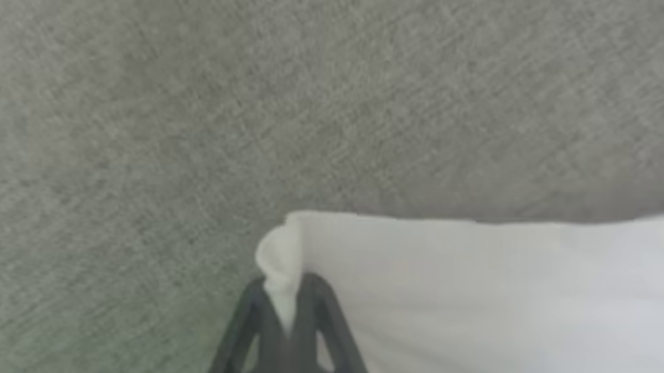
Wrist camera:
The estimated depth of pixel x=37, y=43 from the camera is 11 cm.
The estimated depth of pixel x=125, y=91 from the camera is 11 cm.
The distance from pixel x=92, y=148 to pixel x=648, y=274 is 10 cm.
